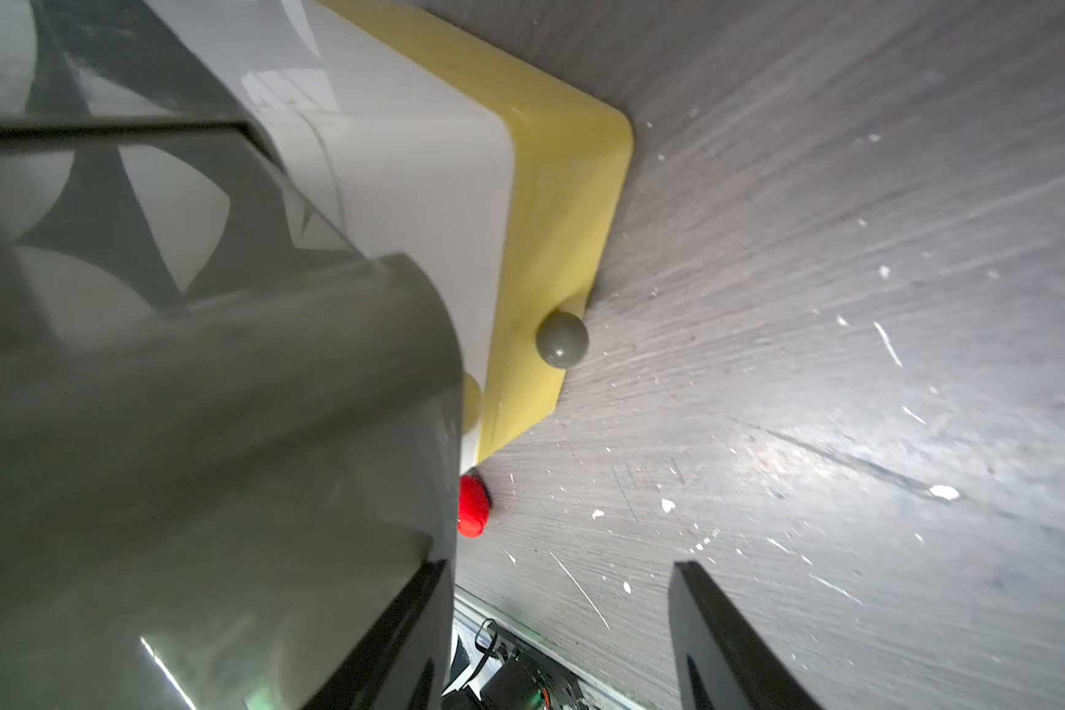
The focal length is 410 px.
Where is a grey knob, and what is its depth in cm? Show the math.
Position in the image: (563, 340)
Endpoints: (544, 360), (581, 320)
Span in pixels = √((581 − 544)² + (360 − 320)²) = 54 px
Actual span ≈ 2.8 cm
Distance from the camera = focal length × actual span / span in pixels = 410 × 2.8 / 54 = 21.3 cm
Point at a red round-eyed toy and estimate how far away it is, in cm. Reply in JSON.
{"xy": [472, 505], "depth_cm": 43.7}
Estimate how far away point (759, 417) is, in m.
0.196
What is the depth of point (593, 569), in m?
0.360
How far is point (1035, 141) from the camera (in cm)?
11.0
